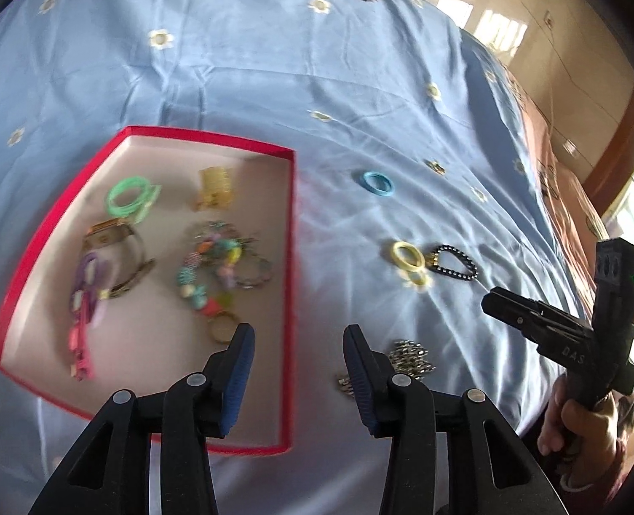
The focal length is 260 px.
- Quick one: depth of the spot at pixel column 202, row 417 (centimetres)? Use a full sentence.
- The estimated depth of the spot at pixel column 202, row 417 from the camera is 6.0 centimetres.
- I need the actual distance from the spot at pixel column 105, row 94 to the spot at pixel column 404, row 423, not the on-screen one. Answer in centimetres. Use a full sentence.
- The segment joining the spot at pixel column 105, row 94 and the spot at pixel column 404, row 423 has a length of 53.1 centimetres.
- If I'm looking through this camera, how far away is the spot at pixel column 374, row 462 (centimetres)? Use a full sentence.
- The camera is separated from the spot at pixel column 374, row 462 by 12.9 centimetres.
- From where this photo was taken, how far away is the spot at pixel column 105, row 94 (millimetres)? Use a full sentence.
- Looking through the camera, the spot at pixel column 105, row 94 is about 259 millimetres away.
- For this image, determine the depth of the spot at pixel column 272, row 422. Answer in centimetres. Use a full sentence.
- In this image, the depth of the spot at pixel column 272, row 422 is roughly 13.3 centimetres.
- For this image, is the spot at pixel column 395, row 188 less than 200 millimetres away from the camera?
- Nope
